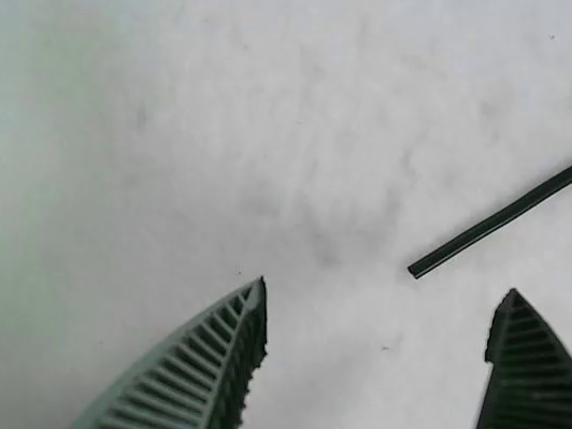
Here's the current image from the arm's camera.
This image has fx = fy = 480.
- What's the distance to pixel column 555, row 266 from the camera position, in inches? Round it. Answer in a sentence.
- Measured from the camera, pixel column 555, row 266 is 6 in away.
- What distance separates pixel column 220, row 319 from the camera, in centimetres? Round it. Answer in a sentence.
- The depth of pixel column 220, row 319 is 11 cm.
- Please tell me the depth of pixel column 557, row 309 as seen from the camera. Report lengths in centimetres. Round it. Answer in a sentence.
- In camera coordinates, pixel column 557, row 309 has a depth of 15 cm.
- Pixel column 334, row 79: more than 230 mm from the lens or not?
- No
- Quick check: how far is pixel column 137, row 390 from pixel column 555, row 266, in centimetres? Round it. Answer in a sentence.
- The 3D distance between pixel column 137, row 390 and pixel column 555, row 266 comes to 13 cm.
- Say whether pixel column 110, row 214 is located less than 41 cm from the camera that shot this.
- Yes
